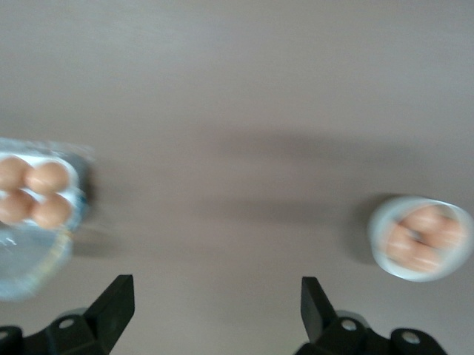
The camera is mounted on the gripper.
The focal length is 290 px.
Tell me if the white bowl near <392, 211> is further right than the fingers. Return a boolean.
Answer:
true
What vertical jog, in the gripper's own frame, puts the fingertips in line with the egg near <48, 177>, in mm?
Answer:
up 40
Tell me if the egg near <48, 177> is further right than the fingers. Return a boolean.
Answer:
false
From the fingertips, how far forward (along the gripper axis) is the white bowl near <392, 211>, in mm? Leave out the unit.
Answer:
205
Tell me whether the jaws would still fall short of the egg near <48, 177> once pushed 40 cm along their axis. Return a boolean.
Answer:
false
